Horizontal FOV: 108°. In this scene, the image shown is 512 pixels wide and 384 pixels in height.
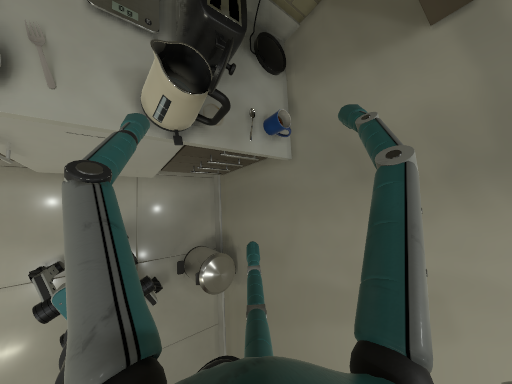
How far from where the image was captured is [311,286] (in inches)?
31.80

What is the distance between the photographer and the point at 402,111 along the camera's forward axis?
55.3cm

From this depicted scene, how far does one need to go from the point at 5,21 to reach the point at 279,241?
42.24 inches

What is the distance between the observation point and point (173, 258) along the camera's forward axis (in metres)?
1.37

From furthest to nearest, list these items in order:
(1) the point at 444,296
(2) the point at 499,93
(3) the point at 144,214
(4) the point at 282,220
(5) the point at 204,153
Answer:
(3) the point at 144,214 > (4) the point at 282,220 > (5) the point at 204,153 > (1) the point at 444,296 > (2) the point at 499,93

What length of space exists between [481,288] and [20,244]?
5.926 ft

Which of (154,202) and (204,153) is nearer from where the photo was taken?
(204,153)

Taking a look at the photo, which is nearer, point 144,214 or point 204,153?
point 204,153

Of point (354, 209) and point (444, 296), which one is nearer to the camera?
point (444, 296)

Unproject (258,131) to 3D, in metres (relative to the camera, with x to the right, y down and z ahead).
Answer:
(0.011, -0.257, 0.790)

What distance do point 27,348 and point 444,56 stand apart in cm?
204.5

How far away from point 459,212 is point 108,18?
41.28 inches

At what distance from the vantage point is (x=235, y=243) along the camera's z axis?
4.383 ft

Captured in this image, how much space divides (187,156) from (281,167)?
0.48 metres

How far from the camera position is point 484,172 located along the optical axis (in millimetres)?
428

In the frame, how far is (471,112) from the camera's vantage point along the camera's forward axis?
444 mm

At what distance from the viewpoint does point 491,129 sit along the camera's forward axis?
0.42 m

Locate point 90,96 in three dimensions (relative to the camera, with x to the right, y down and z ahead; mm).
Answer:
(-419, -242, 471)

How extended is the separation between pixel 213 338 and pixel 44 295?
1.16 meters

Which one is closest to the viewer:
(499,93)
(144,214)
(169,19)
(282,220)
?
(499,93)

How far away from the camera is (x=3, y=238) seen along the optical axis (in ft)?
3.03

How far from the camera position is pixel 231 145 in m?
0.70

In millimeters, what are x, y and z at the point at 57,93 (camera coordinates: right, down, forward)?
(-465, -231, 436)
